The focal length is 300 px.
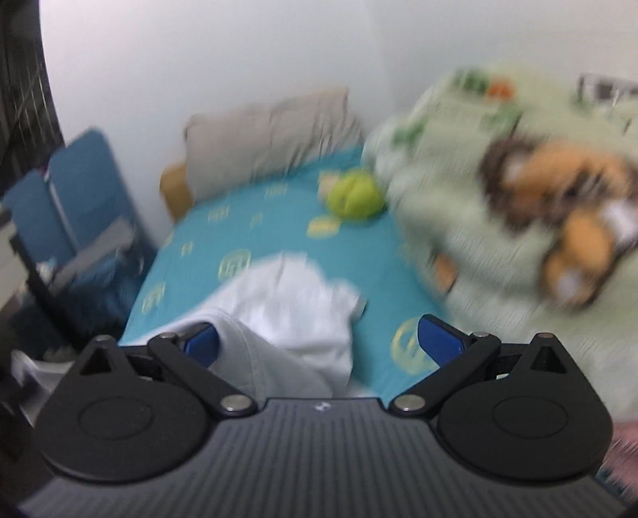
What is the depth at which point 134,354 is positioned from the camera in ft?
0.242

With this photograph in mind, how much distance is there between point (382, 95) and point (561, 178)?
1.239 metres

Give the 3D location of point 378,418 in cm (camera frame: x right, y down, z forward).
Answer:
(1.1, 3.4, 5.1)

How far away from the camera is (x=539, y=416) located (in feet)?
0.138

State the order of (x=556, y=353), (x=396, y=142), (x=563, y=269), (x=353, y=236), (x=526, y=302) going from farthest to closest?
(x=353, y=236) > (x=396, y=142) > (x=526, y=302) > (x=563, y=269) > (x=556, y=353)

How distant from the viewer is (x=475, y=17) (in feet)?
1.882

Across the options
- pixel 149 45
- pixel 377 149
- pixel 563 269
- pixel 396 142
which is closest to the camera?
pixel 563 269

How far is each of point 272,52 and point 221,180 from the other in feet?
1.944

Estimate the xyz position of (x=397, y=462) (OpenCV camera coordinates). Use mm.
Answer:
(12, 36, 39)

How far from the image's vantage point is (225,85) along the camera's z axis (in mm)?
1041

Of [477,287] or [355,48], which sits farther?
[355,48]

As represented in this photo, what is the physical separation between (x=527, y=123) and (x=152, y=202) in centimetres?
134.6

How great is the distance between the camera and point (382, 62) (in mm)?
1149

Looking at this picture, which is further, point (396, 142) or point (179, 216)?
point (179, 216)

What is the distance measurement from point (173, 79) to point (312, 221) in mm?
928

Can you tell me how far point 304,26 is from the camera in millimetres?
1009

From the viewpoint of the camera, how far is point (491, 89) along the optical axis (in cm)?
27.6

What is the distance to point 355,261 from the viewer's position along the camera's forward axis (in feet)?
1.608

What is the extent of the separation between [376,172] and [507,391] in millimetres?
331

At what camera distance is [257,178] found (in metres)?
1.016

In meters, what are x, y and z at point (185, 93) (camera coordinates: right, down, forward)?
(-0.571, -0.640, 1.009)

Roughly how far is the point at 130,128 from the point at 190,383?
1348mm

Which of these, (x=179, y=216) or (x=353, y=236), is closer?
(x=353, y=236)
